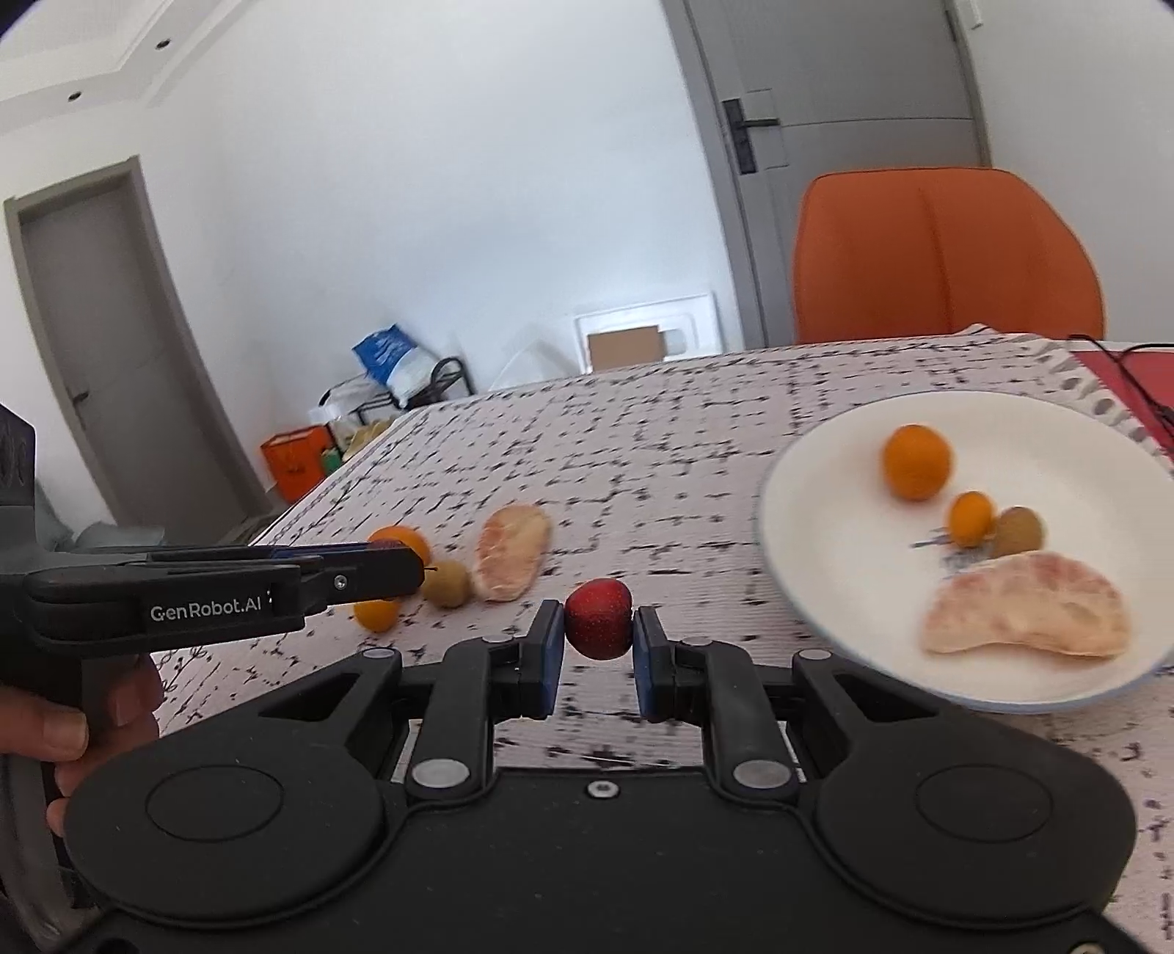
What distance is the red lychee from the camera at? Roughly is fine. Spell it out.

twelve centimetres

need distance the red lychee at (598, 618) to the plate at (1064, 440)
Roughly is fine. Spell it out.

twenty-five centimetres

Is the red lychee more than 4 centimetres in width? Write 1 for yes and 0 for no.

0

